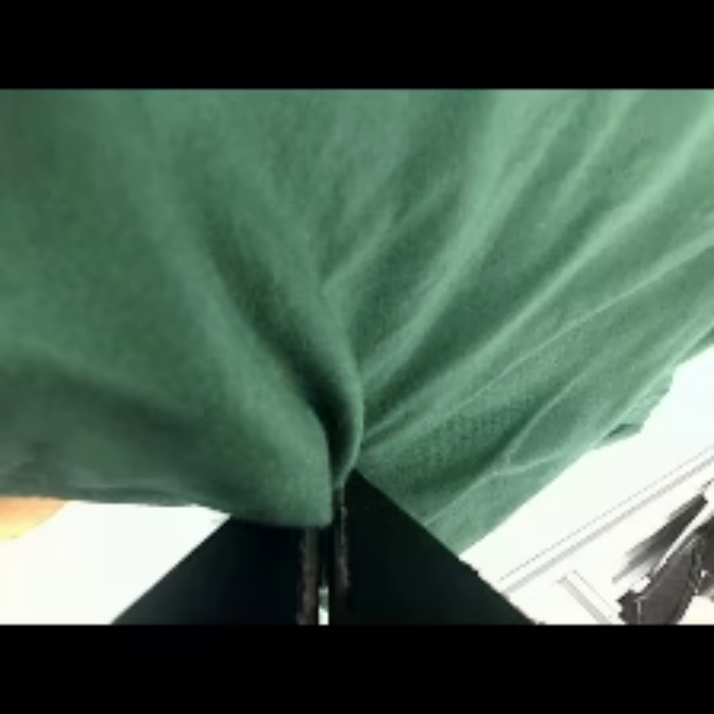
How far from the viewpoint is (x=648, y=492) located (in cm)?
42.3

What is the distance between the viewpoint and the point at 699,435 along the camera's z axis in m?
0.40
